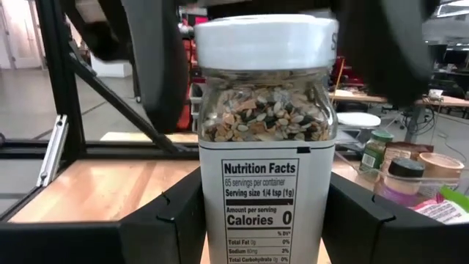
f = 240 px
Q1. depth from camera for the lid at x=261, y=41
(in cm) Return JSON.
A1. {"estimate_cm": 5.8}

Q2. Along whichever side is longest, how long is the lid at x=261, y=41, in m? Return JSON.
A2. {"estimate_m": 0.039}

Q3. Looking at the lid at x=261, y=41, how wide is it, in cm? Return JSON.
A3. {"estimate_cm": 1.3}

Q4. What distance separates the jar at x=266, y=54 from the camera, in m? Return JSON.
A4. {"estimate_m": 0.059}

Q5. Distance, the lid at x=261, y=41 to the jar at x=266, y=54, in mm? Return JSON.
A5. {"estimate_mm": 3}

